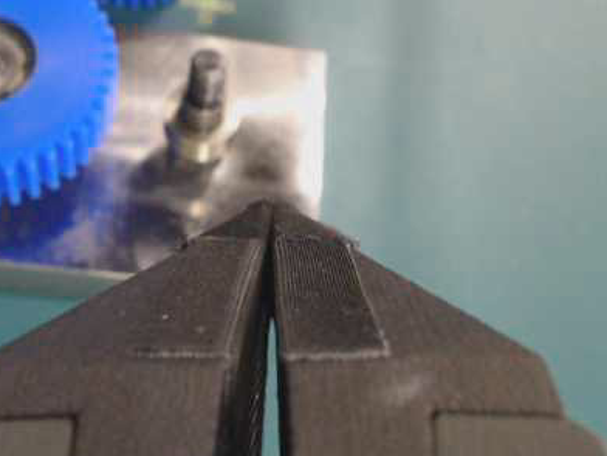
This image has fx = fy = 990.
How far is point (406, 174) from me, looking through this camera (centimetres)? Point (406, 174) sits about 37.6 centimeters away.
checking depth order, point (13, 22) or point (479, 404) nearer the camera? Point (479, 404) is closer to the camera.
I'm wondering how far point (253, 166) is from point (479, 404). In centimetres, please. Around 26.3 centimeters.
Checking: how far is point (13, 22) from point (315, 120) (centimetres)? It comes to 11.1 centimeters.
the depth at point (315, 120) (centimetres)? I'd say 35.6 centimeters.
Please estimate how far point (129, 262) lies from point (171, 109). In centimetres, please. Looks like 5.9 centimeters.
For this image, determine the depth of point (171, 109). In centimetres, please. Around 34.3 centimeters.
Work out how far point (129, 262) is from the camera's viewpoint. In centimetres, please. Point (129, 262) sits about 32.0 centimeters away.
